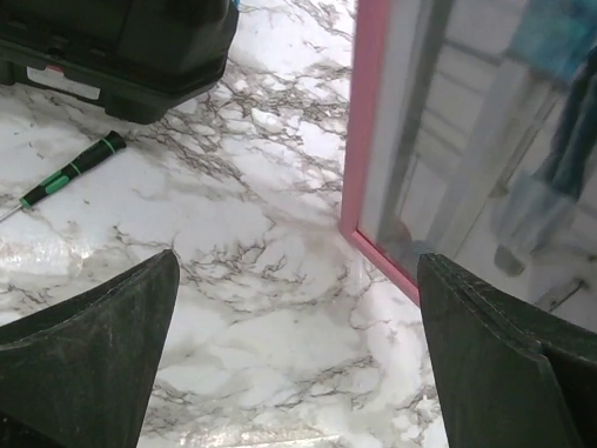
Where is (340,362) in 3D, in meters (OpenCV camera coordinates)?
(0.046, 0.150, 0.503)

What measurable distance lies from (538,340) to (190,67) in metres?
0.33

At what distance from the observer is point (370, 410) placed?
0.51 meters

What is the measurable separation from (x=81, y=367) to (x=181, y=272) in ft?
1.18

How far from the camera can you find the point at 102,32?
306 millimetres

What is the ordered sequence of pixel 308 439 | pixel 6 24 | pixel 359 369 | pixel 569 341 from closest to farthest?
1. pixel 569 341
2. pixel 6 24
3. pixel 308 439
4. pixel 359 369

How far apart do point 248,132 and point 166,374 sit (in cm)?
25.7

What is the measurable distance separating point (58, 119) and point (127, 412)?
380mm

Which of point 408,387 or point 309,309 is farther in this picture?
point 408,387

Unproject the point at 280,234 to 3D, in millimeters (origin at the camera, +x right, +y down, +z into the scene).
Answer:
(-19, 11, 498)

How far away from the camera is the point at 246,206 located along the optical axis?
19.14 inches

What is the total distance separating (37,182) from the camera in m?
0.40

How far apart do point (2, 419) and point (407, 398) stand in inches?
20.61

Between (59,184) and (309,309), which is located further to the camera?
(309,309)

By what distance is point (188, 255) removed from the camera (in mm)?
450

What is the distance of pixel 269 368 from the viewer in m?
0.47

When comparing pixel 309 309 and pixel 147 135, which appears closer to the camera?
pixel 147 135

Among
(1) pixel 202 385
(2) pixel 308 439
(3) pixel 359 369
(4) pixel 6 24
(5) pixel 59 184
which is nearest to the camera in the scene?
(4) pixel 6 24

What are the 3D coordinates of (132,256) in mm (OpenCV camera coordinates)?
(-151, 30, 426)

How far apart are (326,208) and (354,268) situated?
0.08 m

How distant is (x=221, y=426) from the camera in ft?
1.43

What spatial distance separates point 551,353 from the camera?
0.07 meters

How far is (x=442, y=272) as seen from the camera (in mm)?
122
